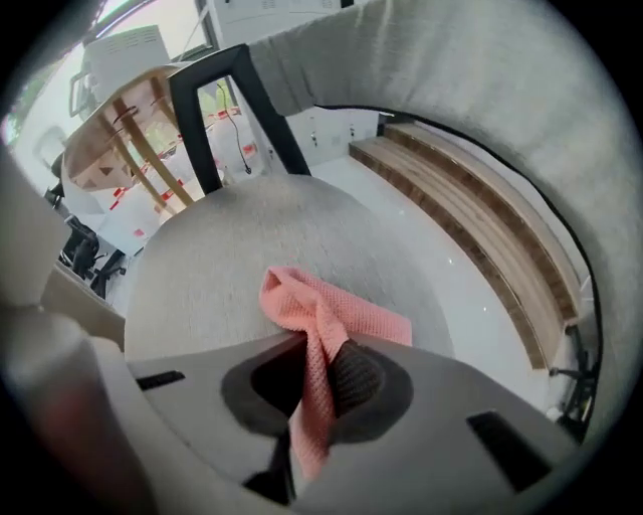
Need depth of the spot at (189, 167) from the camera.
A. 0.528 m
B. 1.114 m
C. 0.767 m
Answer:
C
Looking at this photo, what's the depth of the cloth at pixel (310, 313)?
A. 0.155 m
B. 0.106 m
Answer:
B
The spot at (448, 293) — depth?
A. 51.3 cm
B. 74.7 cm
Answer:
A
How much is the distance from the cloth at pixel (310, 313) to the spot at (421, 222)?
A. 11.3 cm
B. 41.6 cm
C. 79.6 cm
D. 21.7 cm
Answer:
C
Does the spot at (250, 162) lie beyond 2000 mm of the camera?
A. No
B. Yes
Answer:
A
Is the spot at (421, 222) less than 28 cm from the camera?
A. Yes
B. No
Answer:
B
